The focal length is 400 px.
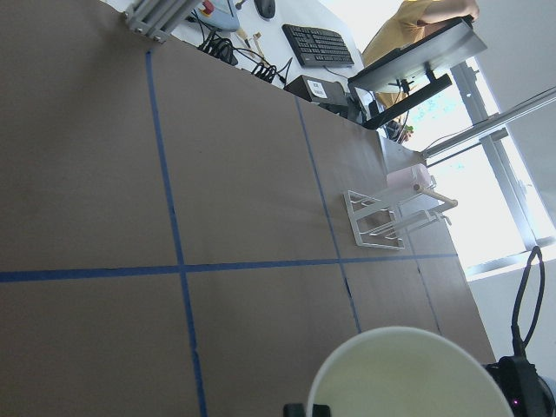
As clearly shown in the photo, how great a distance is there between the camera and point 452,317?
117.5cm

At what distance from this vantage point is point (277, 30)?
1.234 meters

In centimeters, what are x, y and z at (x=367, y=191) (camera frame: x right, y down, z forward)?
(22.9, -5.0, 104.5)

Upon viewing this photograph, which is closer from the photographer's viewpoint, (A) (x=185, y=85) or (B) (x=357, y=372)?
(B) (x=357, y=372)

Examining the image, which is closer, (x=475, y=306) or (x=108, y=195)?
(x=108, y=195)

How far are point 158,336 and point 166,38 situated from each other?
45.3 centimetres

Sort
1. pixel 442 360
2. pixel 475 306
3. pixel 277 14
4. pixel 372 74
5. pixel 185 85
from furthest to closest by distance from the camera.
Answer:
pixel 475 306 > pixel 277 14 > pixel 372 74 > pixel 185 85 > pixel 442 360

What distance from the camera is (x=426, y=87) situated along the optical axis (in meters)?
1.272

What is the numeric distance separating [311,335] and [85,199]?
16.11 inches

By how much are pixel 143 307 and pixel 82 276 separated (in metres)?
0.076

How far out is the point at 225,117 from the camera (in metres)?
0.709

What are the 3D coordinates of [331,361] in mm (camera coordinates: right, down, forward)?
(28, 80, 214)

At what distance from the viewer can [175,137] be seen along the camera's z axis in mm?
600

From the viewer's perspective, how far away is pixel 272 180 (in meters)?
0.746

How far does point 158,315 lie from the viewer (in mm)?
473

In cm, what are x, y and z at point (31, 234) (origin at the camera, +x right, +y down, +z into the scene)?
(-24.6, 2.4, 40.1)

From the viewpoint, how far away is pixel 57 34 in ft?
1.675

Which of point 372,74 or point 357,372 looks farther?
point 372,74

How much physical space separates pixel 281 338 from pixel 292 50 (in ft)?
3.104

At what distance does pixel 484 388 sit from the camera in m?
0.224

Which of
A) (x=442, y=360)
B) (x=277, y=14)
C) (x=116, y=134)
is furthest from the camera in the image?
(x=277, y=14)

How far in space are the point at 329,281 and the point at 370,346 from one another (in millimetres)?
544

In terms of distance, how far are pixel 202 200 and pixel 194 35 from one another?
458mm
